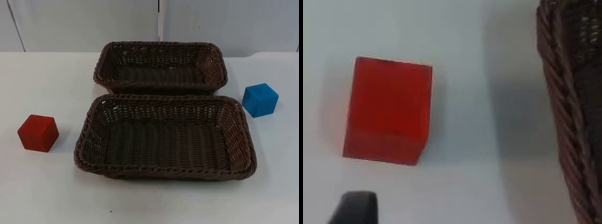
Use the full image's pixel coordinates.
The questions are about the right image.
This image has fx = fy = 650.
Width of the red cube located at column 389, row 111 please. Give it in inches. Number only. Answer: 1.9
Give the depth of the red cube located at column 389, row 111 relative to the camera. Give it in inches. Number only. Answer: 15.3
